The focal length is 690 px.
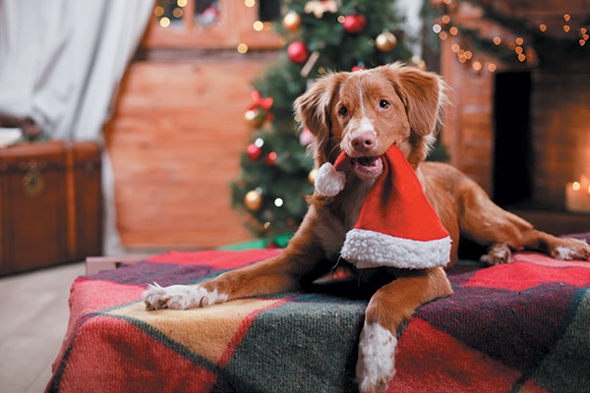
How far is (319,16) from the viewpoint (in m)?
3.66

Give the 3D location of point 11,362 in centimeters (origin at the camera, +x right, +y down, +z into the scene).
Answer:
(-100, 59, 243)

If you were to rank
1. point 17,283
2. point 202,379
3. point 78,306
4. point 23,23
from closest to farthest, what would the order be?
point 202,379, point 78,306, point 17,283, point 23,23

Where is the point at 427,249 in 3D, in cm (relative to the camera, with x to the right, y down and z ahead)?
(31, 12, 162)

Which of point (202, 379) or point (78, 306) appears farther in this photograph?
point (78, 306)

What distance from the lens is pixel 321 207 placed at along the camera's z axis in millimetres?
1877

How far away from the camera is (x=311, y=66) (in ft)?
11.9

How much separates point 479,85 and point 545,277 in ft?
7.53

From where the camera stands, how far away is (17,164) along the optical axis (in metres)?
3.89

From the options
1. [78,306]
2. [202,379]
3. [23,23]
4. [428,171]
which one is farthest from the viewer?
[23,23]

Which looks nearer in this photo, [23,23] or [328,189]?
[328,189]

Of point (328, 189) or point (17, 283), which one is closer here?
point (328, 189)

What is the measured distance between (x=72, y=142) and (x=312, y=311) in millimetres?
3067

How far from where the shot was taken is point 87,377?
4.89ft

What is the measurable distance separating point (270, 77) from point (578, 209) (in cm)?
183

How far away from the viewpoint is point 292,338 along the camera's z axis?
1.53 meters

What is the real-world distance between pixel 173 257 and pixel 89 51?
255 centimetres

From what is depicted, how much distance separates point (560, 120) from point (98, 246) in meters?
2.91

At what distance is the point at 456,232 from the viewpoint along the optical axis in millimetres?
2188

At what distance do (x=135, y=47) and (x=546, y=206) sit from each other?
273cm

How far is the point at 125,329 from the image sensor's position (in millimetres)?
1514

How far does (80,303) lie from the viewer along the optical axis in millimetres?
1783

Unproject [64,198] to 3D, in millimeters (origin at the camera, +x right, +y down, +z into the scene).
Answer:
(-1403, 15, 4180)
